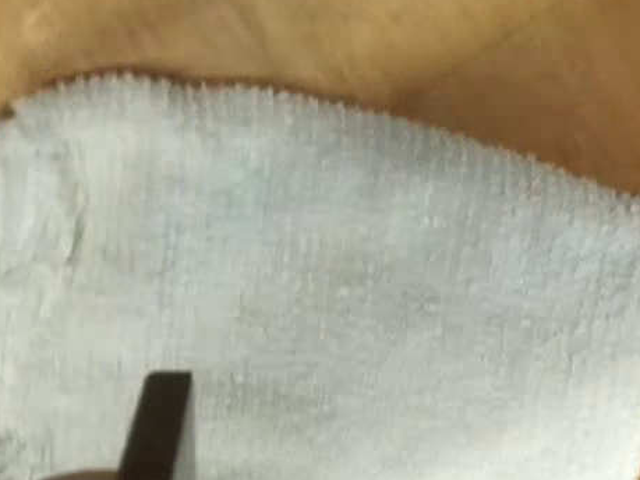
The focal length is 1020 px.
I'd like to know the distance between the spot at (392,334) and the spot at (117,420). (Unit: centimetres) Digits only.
8.6
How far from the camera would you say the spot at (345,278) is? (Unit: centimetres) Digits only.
29.9
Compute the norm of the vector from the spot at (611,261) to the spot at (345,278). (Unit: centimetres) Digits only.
7.7
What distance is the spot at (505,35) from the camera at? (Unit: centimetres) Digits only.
29.5
